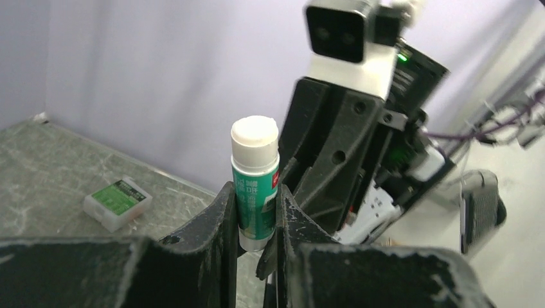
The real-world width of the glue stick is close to 1.7 centimeters.
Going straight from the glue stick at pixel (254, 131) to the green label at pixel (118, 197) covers 60.0 centimeters.
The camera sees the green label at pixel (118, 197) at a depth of 59.4 centimeters.
